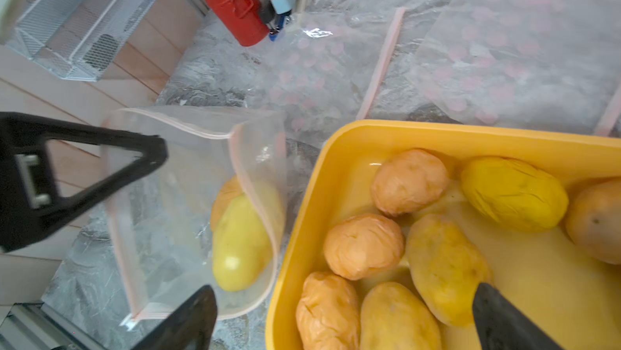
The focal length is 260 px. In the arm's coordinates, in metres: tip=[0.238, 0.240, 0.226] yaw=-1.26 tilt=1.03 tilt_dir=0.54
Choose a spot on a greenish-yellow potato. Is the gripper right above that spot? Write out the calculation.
Greenish-yellow potato: pixel (399, 347)
Spot straight below the gripper: (414, 308)
Gap right in the picture ~ -0.012 m
Gap up in the picture ~ -0.025 m
Picture right, in the arm's axes = (cos(yaw), sin(yaw)) = (cos(-1.26), sin(-1.26)) = (0.306, -0.952)
Picture up, in the arm's axes = (-sin(yaw), cos(yaw)) = (0.952, 0.306)
Move = gap right * picture right + gap up * picture up = -0.012 * (0.306, -0.952) + (-0.025) * (0.952, 0.306) = (-0.027, 0.004) m
Target = tip + move = (0.238, 0.240) + (-0.027, 0.004) = (0.211, 0.244) m
Distance to move = sqrt((-0.027)**2 + 0.004**2) = 0.027 m
Lined up (within 0.02 m)? 0.027 >= 0.02, so no
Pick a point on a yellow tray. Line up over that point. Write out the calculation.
Yellow tray: pixel (580, 296)
Spot straight below the gripper: (414, 308)
Gap right in the picture ~ 0.137 m
Gap up in the picture ~ 0.010 m
Picture right, in the arm's axes = (cos(yaw), sin(yaw)) = (cos(-1.26), sin(-1.26)) = (0.306, -0.952)
Picture up, in the arm's axes = (-sin(yaw), cos(yaw)) = (0.952, 0.306)
Move = gap right * picture right + gap up * picture up = 0.137 * (0.306, -0.952) + 0.010 * (0.952, 0.306) = (0.051, -0.127) m
Target = tip + move = (0.238, 0.240) + (0.051, -0.127) = (0.289, 0.113) m
Distance to move = sqrt(0.051**2 + (-0.127)**2) = 0.137 m
Lined up before the move (within 0.02 m)? 0.137 >= 0.02, so no
